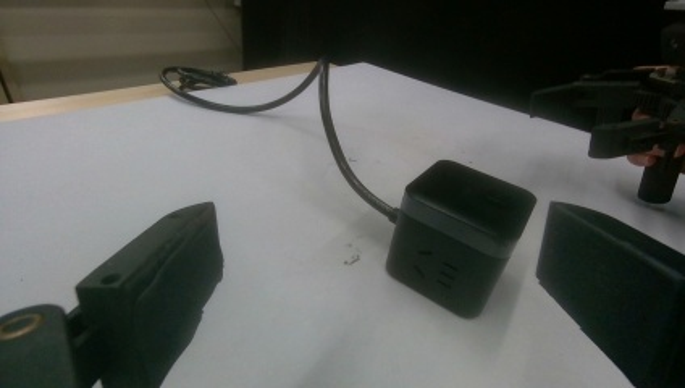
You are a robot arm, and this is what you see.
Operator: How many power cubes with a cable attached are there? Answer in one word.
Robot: One
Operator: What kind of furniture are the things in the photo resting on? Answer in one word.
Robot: Table
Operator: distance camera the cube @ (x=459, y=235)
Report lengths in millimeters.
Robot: 168
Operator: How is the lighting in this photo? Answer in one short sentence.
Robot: The lighting is rather dim, with dark areas in the background.
